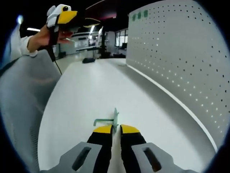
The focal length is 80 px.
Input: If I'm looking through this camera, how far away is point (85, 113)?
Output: Maybe 5.7 in.
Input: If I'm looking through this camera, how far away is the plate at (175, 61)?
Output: Maybe 6.7 in.
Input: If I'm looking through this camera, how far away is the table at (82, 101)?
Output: Maybe 6.9 in.
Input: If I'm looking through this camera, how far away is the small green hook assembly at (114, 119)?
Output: Maybe 5.2 in.
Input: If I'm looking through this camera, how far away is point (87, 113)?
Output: Maybe 5.7 in.
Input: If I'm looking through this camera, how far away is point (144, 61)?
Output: Maybe 12.2 in.
